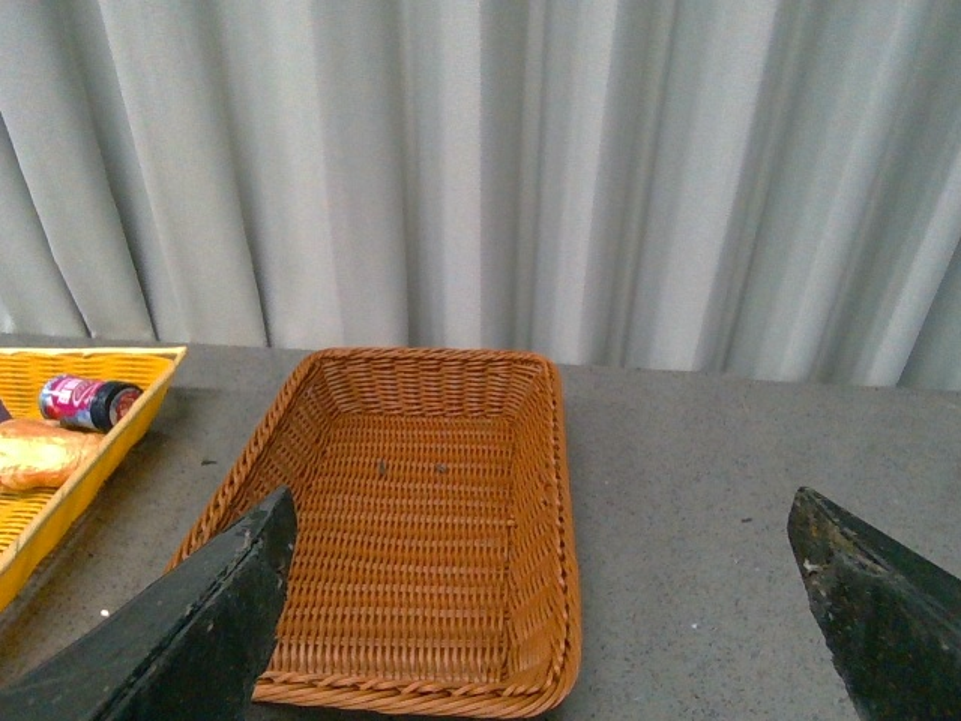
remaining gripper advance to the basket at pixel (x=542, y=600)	7 in
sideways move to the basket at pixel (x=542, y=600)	1 in to the right
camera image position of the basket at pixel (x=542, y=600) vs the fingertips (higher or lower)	Lower
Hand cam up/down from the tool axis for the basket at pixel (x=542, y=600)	Down
